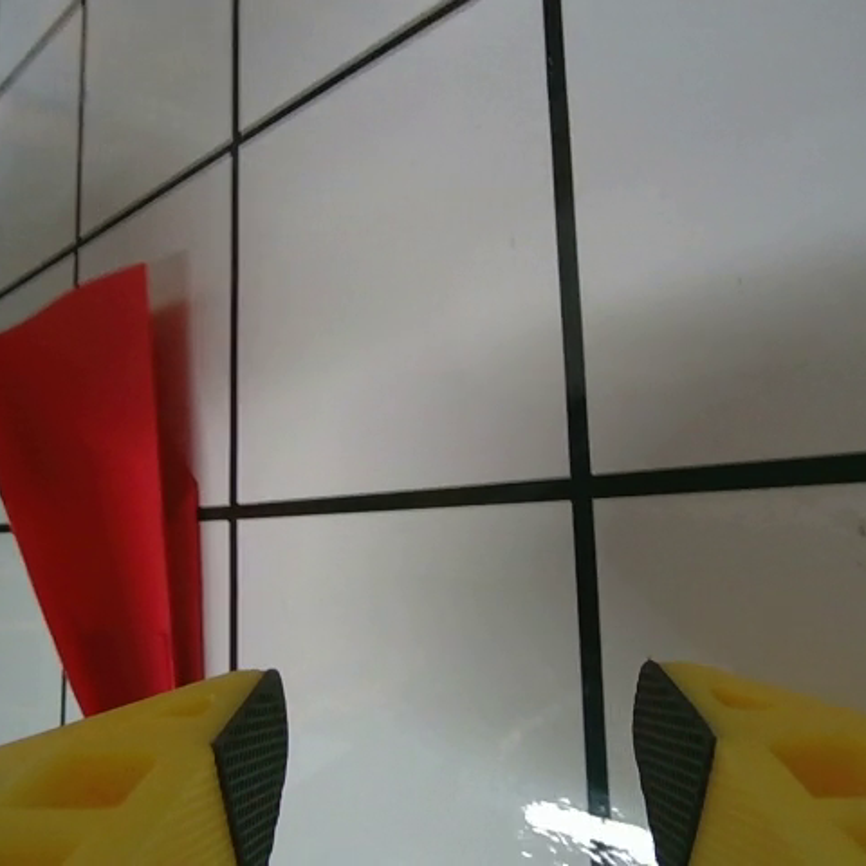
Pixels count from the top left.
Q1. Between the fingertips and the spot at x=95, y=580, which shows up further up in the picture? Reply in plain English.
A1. The spot at x=95, y=580 is further up in the picture.

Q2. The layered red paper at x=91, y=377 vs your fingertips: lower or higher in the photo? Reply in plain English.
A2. In the photo, the layered red paper at x=91, y=377 appears higher than the fingertips.

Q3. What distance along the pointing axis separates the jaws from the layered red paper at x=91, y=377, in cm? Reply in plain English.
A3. Along the gripper's pointing direction, the layered red paper at x=91, y=377 lies ahead of the fingertips by 12.9 cm.

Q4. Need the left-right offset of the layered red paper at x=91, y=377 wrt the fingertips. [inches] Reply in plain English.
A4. Measured sideways from the fingers, the position of the layered red paper at x=91, y=377 is 4.3 in to the left.

